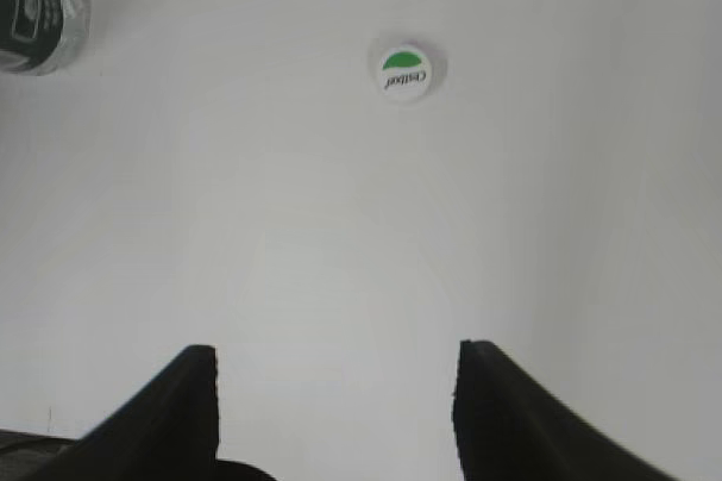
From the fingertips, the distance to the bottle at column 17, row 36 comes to 0.28 meters.
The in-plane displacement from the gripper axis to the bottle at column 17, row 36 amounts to 0.16 meters left and 0.05 meters up.
